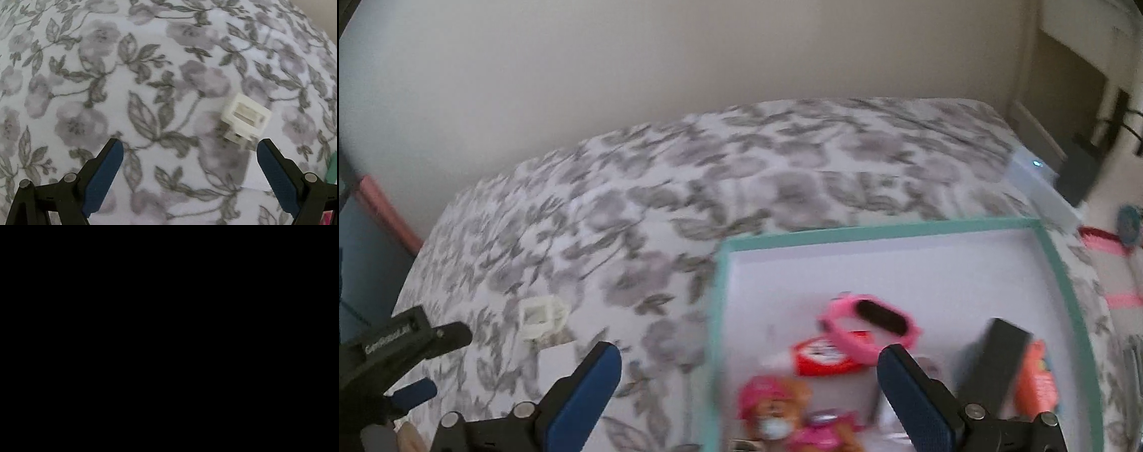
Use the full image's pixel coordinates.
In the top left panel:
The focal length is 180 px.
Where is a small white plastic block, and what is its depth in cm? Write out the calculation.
Location: (244, 118)
Edge pixels: (232, 142), (253, 100)
Size in the image = sqrt((253 - 232)^2 + (142 - 100)^2) = 47 px
Real size: about 5.5 cm
Distance = focal length * real size / size in the image = 180 * 5.5 / 47 = 21.1 cm
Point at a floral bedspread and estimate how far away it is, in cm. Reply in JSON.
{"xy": [130, 53], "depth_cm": 22.2}
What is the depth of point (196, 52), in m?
0.241
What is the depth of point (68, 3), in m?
0.241
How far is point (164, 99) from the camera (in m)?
0.208
